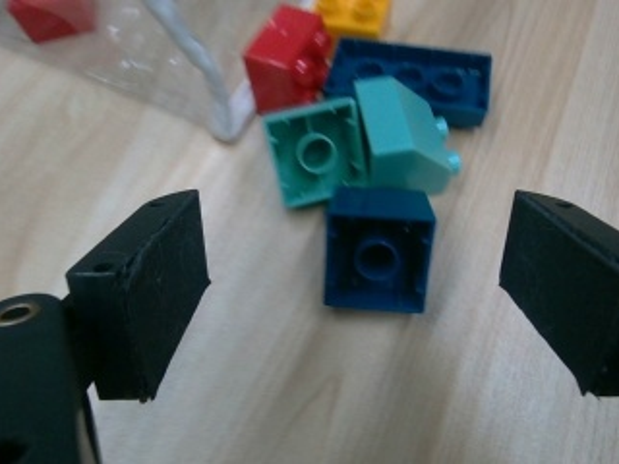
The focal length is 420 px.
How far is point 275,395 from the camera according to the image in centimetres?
13.1

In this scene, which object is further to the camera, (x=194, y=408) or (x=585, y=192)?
(x=585, y=192)

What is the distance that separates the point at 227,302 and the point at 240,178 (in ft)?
0.166

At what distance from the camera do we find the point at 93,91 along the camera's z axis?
198mm

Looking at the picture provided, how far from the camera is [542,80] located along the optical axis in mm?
178

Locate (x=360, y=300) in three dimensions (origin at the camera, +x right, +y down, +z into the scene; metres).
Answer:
(0.016, 0.022, 0.131)

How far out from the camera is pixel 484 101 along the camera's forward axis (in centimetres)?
15.9

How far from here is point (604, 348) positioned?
0.071m

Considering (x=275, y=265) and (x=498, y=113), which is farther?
(x=498, y=113)

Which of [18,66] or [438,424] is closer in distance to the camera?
[438,424]

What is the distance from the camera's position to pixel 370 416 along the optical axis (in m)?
0.126

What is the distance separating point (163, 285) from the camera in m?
0.085

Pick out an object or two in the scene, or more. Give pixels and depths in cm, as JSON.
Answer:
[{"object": "mint green square brick", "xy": [314, 153], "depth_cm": 15.1}, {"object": "teal sloped brick", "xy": [401, 136], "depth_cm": 13.2}]

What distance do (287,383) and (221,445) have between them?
26 mm

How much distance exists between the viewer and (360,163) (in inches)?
5.81

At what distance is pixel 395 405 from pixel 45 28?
23.3 cm

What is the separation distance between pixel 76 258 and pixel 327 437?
111 mm

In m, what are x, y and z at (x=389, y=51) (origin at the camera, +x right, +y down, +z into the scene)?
(0.034, -0.077, 0.177)
